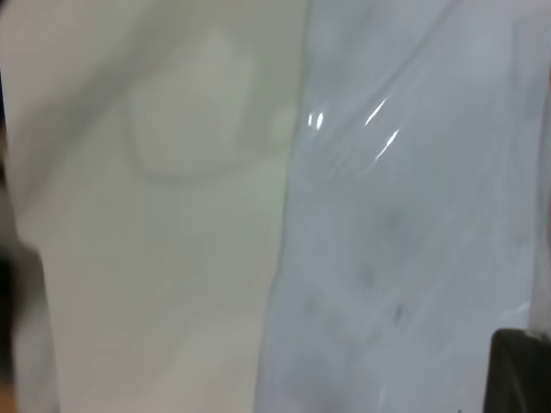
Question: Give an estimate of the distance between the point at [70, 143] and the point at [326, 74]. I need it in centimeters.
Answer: 23.9 cm

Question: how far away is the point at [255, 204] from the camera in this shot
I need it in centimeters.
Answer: 32.3 cm

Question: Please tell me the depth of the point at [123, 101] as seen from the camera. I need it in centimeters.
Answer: 45.7 cm

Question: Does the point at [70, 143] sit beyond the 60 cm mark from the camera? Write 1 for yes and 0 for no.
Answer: 0

